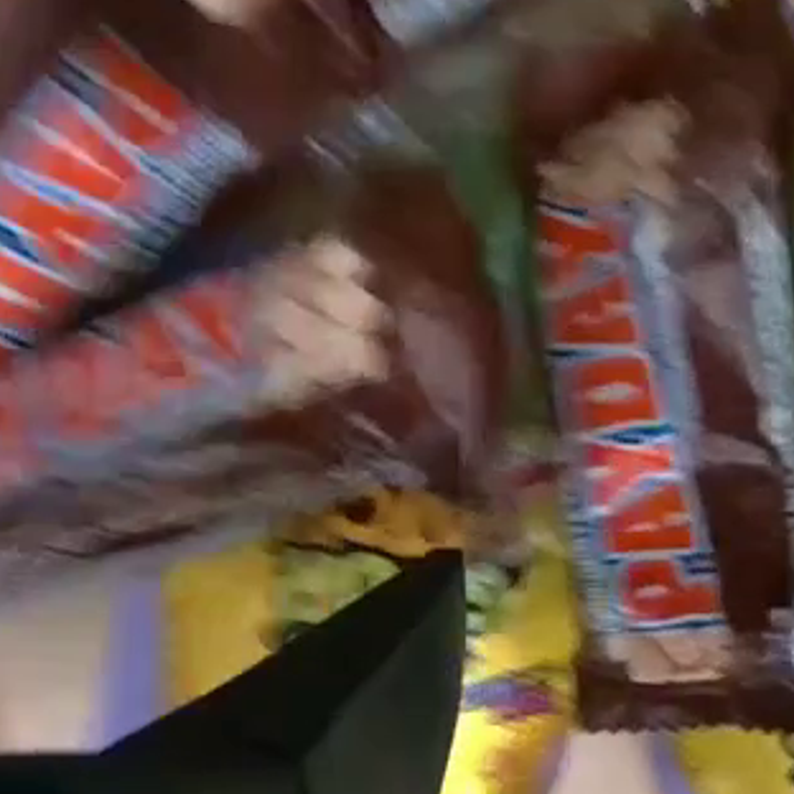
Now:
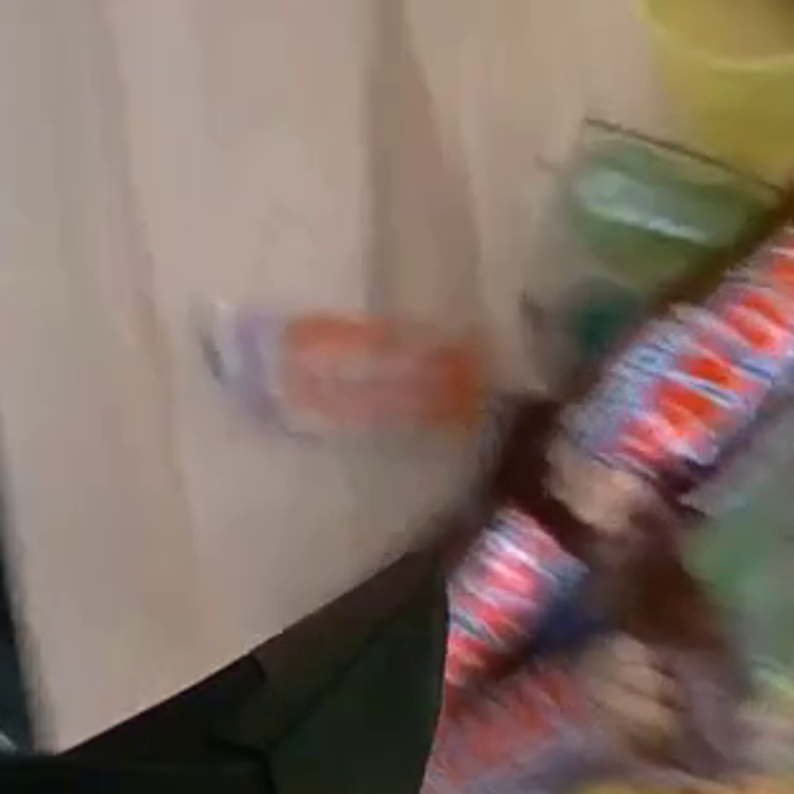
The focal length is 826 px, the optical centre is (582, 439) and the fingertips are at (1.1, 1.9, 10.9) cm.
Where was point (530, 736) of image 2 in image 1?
[162, 385]
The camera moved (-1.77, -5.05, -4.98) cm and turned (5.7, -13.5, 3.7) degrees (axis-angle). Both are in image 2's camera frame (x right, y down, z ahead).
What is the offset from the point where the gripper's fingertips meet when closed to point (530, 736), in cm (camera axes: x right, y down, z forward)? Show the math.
Same point in image 1: (162, 385)
Lens distortion: small
Without the rotation = (162, 385) rotated by (-5.7, 13.5, -3.7) degrees = (385, 488)
Parallax in y = 488 - 736 = -248 px
Pixels from centre = 488 - 439 = 49 px
Depth = (focal length · move down - pixels from centre · move ahead) / parallax = (826 · (-5.05) - 49 · (-4.98)) / (-248) = (-4171.3 - (-244.02)) / (-248) = -3927.28 / (-248) = 15.8 cm
Right of the camera = (x - centre x) · depth / focal length = (530 - 582) · 15.8 / 826 = -1.0 cm
Down from the camera = (y - centre y) · depth / focal length = (736 - 439) · 15.8 / 826 = 5.7 cm
From the fingertips = (right, down, depth) - fingertips = (-1.0, 5.7, 15.8) - (1.1, 1.9, 10.9) = (-2.1, 3.8, 4.9) cm
Between the fingers? no
